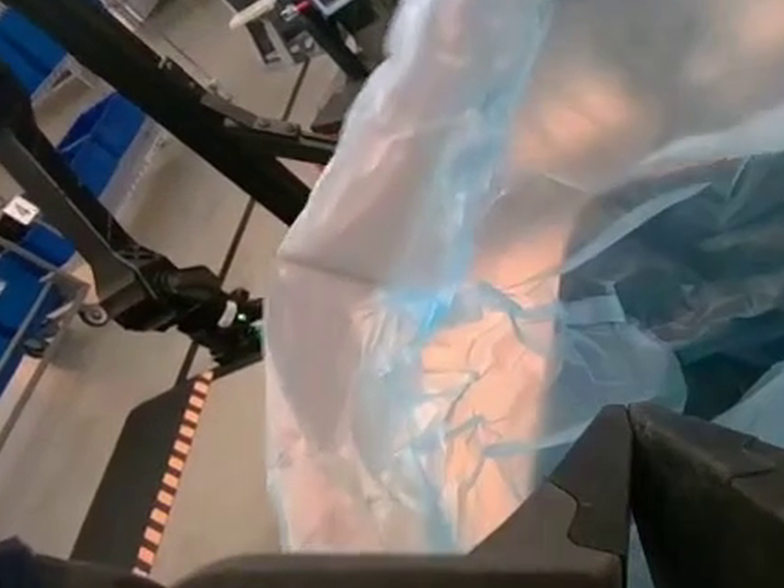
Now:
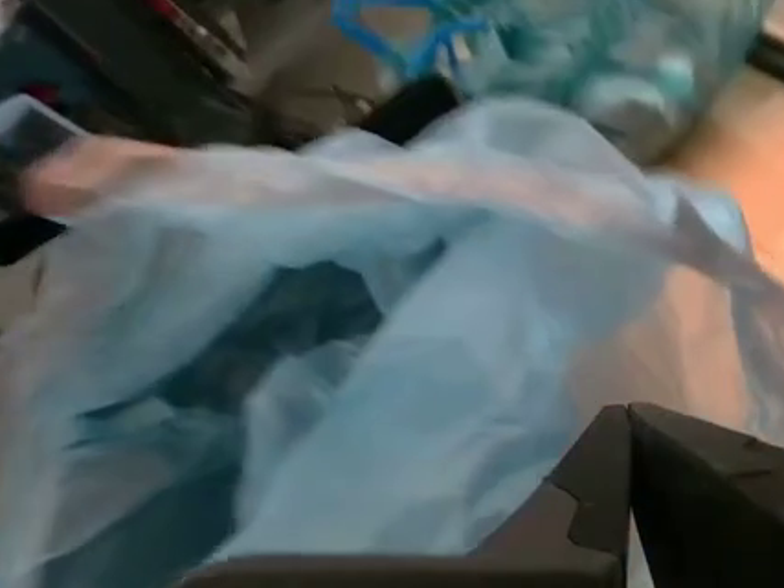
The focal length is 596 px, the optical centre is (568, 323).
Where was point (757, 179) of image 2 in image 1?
out of view
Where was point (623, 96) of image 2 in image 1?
out of view
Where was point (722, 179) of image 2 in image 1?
out of view
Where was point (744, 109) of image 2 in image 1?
out of view
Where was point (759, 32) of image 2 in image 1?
out of view
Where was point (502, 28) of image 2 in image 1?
out of view
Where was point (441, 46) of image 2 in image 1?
out of view
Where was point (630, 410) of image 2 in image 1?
on the gripper
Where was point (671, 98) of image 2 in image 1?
out of view
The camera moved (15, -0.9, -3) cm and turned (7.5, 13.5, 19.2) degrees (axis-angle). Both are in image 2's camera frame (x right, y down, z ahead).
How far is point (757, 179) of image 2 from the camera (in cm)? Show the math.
In image 1: out of view, so can't triangulate
Depth by eye ~ 42.1 cm
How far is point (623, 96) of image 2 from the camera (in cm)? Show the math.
In image 1: out of view, so can't triangulate
Depth by eye ~ 42.6 cm
